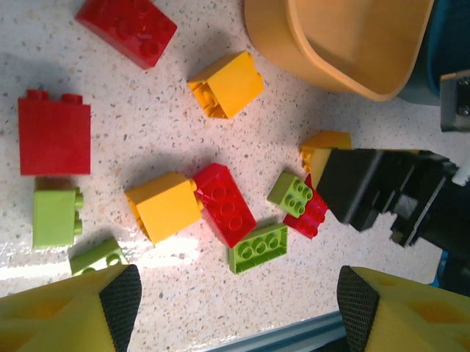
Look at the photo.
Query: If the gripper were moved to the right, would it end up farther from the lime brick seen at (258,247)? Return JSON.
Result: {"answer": false}
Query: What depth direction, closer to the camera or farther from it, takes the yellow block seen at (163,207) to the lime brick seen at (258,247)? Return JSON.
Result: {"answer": "farther"}
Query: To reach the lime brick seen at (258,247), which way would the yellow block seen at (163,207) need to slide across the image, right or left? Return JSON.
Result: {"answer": "right"}
